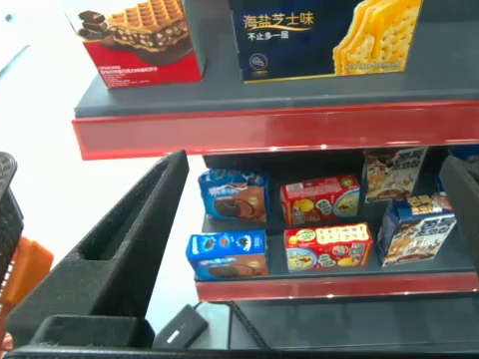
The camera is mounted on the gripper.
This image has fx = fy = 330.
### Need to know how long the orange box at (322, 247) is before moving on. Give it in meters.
0.147 m

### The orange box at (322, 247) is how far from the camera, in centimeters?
57.2 cm

